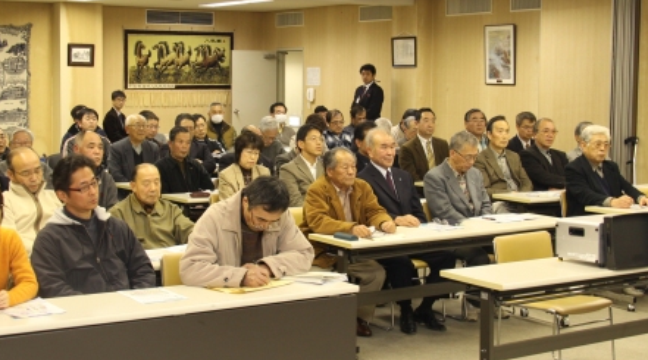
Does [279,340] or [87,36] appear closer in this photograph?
[279,340]

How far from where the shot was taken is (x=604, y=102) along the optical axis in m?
11.6

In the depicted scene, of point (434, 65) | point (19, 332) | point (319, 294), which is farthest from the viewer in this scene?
point (434, 65)

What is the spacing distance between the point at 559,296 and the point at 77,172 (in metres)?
2.83

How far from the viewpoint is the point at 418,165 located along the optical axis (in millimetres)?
10151

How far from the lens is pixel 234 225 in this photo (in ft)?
16.2

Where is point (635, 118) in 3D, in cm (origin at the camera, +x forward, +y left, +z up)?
(1152, -359, 71)

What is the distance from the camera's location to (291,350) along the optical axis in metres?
4.66

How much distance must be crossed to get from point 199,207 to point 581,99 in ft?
18.1

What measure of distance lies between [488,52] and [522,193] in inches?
217

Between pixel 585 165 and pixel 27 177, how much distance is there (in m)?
4.50

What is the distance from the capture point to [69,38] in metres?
16.1

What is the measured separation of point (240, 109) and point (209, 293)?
44.4ft

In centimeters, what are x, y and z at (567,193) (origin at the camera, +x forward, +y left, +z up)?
(823, -201, -11)

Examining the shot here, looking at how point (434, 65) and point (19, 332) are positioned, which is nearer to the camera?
point (19, 332)

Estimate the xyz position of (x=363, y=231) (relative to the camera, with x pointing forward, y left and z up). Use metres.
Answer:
(6.33, -0.25, -0.33)

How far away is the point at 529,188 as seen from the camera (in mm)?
9265

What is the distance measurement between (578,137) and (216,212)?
5.08 metres

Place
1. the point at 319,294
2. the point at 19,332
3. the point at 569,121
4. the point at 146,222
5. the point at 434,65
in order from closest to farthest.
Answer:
the point at 19,332 → the point at 319,294 → the point at 146,222 → the point at 569,121 → the point at 434,65

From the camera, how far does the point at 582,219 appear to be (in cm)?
540

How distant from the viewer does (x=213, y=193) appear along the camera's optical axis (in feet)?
27.9

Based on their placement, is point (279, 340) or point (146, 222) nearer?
point (279, 340)

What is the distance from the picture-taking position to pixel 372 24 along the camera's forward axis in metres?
15.8
